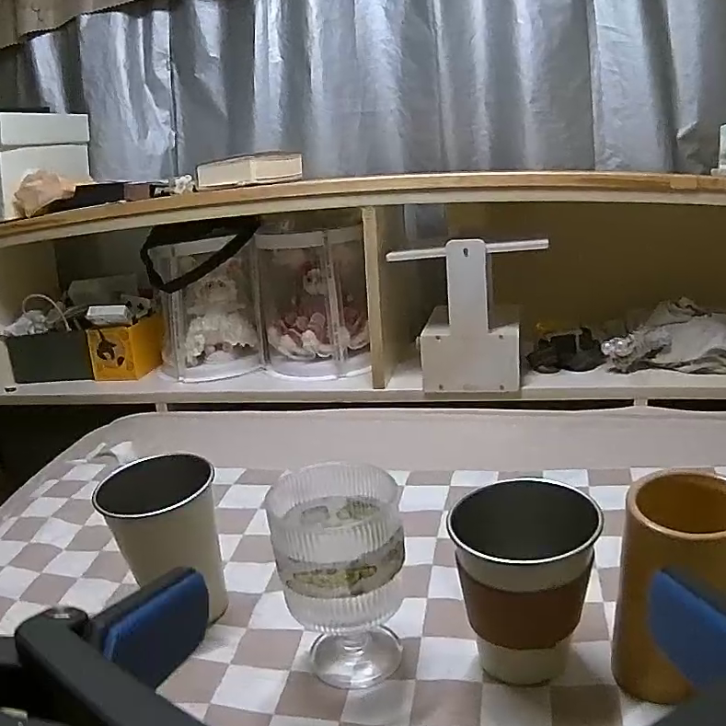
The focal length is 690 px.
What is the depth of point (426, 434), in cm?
81.4
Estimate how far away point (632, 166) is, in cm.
106.3
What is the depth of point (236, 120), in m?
1.13
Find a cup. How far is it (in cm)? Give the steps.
Pixel: (524, 538)
Edges: (488, 673), (535, 478)
Size in pixels = √((535 - 488)² + (673 - 478)²) = 201 px
Real size ≈ 11.7 cm
Distance = focal length · real size / size in pixels = 690 · 11.7 / 201 = 40.2 cm
